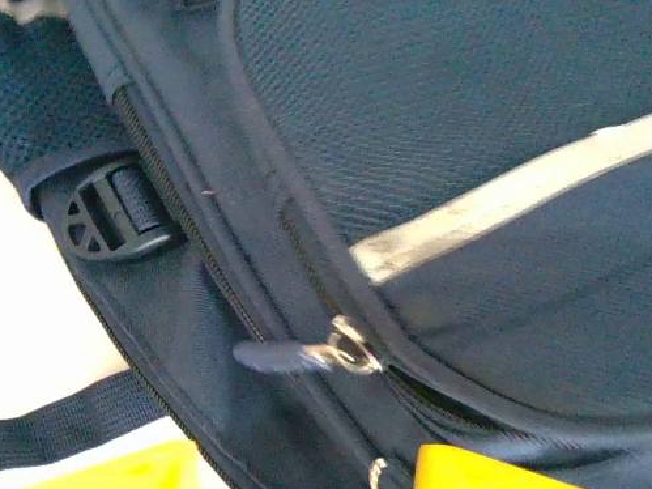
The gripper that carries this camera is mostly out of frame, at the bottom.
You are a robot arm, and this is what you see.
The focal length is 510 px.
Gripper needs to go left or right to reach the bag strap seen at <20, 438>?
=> Left
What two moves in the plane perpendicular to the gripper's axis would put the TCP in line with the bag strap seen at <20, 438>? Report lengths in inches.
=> Left: 4.4 inches / down: 2.6 inches
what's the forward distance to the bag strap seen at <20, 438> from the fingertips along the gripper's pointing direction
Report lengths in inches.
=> 2.9 inches
